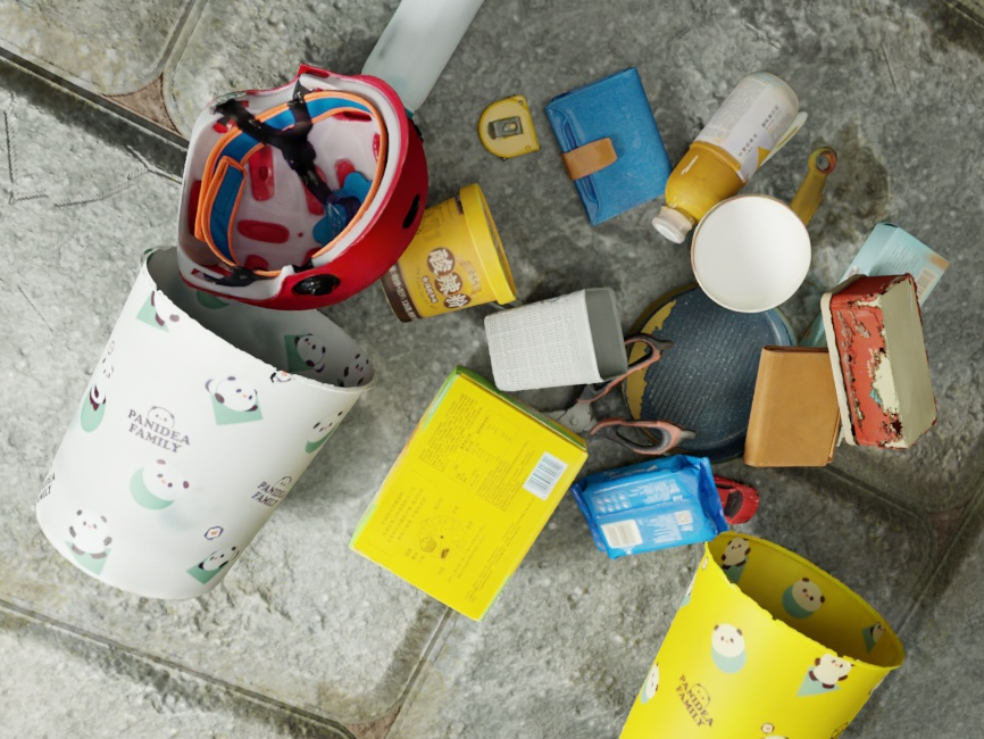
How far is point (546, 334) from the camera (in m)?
0.986
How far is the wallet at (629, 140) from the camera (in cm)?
104.8
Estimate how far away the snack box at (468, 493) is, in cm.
105.3
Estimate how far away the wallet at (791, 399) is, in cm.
109.9
